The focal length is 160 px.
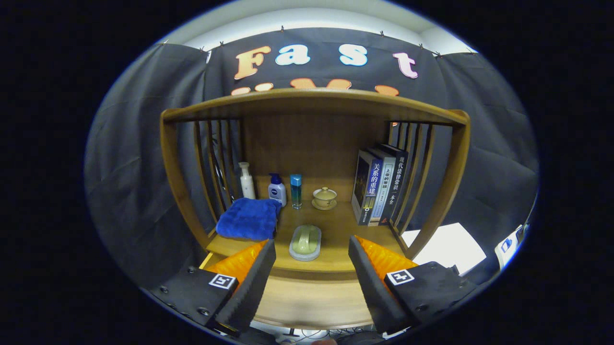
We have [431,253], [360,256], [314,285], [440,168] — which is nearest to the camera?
[360,256]

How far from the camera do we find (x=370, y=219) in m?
0.47

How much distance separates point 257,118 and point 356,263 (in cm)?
61.4

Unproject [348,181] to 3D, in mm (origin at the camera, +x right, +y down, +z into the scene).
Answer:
(151, 13, 620)

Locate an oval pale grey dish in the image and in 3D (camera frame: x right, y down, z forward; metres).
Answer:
[305, 243], at (-0.011, 0.179, 0.352)

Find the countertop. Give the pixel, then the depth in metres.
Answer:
(336, 230), 0.471 metres

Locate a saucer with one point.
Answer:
(324, 198)

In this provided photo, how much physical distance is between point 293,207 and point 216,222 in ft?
0.98

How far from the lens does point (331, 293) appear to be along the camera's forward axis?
1.070 ft

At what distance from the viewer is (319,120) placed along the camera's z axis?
535mm

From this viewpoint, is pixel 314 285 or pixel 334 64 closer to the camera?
pixel 314 285

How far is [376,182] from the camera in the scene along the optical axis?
419 millimetres

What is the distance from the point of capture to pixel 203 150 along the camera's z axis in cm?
36.6

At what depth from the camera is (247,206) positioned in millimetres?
500

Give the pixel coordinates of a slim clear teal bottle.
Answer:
(296,191)

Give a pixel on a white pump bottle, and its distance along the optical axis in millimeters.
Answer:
(247, 180), 563 millimeters

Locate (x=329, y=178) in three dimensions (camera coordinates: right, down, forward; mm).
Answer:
(77, -2, 623)

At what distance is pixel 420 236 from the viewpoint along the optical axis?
28.0cm

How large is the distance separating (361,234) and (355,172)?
0.28m

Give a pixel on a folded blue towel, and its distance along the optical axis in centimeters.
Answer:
(249, 219), 42.3 centimeters

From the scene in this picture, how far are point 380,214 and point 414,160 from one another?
0.22m

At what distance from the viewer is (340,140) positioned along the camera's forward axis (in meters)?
0.56

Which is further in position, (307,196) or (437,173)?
(437,173)
